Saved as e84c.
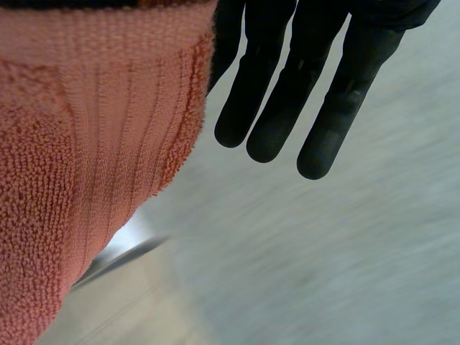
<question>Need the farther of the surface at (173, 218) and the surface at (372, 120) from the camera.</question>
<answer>The surface at (173, 218)</answer>
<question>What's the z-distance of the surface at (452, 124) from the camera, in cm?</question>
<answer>Approximately 52.0 cm</answer>
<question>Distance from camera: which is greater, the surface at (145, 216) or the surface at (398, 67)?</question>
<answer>The surface at (145, 216)</answer>
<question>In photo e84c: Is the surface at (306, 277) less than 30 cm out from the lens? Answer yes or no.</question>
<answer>No</answer>
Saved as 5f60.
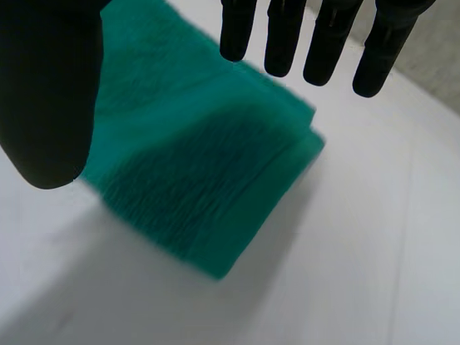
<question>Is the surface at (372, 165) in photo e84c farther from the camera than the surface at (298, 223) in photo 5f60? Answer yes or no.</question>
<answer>Yes</answer>
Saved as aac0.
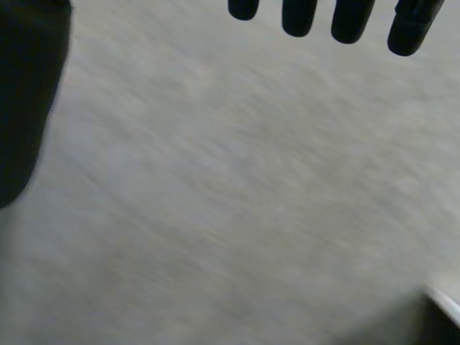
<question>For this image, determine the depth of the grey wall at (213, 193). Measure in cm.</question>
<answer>Approximately 71.9 cm</answer>
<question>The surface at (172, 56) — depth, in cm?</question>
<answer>Approximately 59.7 cm</answer>
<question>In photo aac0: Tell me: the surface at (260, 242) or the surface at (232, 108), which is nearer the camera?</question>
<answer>The surface at (232, 108)</answer>
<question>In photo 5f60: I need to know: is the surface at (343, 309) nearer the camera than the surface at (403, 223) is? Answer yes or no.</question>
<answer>Yes</answer>
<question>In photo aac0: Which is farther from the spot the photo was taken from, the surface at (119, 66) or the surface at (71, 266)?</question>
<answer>The surface at (71, 266)</answer>
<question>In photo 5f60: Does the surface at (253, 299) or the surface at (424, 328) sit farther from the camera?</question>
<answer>The surface at (424, 328)</answer>
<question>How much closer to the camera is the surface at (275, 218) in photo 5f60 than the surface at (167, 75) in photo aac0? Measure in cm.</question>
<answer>40.8 cm</answer>
